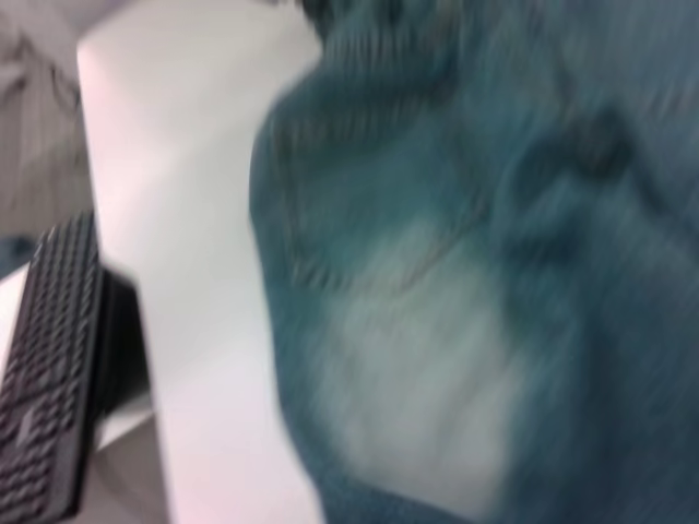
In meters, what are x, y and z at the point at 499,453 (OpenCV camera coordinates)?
(0.056, 0.075, 0.261)

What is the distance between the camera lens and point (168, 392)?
36.5cm

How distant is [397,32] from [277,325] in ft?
0.69

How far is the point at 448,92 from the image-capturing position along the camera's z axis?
399 mm

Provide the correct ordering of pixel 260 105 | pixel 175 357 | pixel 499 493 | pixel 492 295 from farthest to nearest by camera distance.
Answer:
pixel 260 105 > pixel 175 357 > pixel 492 295 > pixel 499 493

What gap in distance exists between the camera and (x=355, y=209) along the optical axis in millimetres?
379

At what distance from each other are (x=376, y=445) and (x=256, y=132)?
0.28 meters

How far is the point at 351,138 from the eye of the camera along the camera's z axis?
1.359ft

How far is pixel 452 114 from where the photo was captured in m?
0.39

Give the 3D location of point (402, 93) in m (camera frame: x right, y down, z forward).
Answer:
(0.029, -0.107, 0.415)

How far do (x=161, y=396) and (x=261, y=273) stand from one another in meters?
0.09

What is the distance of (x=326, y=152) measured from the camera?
41.7 cm

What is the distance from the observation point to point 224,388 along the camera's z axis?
0.35 metres

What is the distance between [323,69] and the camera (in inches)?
17.35

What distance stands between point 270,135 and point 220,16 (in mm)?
242

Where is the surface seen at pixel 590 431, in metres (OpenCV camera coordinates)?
(0.088, 0.063, 0.250)

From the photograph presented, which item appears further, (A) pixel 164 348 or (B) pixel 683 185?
(A) pixel 164 348

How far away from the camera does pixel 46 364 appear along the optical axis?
77.5 cm

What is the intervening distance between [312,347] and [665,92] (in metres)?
0.21

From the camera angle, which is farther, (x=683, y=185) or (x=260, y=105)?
(x=260, y=105)

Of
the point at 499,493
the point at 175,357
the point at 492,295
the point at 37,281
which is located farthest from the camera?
the point at 37,281

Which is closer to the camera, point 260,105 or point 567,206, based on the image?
point 567,206
